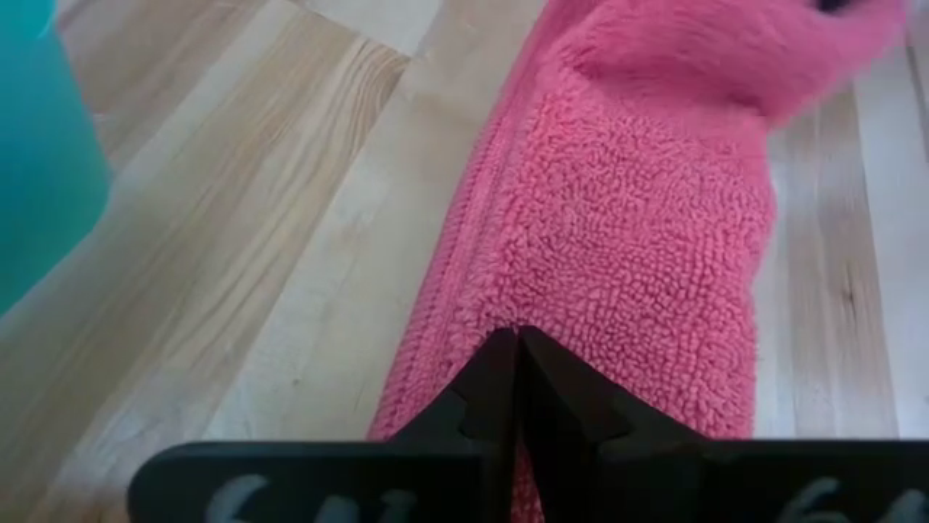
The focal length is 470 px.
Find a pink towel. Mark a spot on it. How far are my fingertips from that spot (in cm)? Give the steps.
Where the fingertips would meet: at (512, 349), depth ~ 11.0 cm
Pink towel: at (611, 215), depth ~ 13.2 cm
Forward = object depth - fingertip depth = 13.2 - 11.0 = 2.2 cm
Right of the fingertips ~ 3.0 cm
Down from the fingertips ~ -3.3 cm
Total distance = sqrt(forward**2 + right**2 + down**2) = sqrt(2.2**2 + 3.0**2 + (-3.3)**2) = 5.0 cm
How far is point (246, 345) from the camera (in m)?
0.10
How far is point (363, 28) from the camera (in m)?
0.14
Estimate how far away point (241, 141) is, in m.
0.12
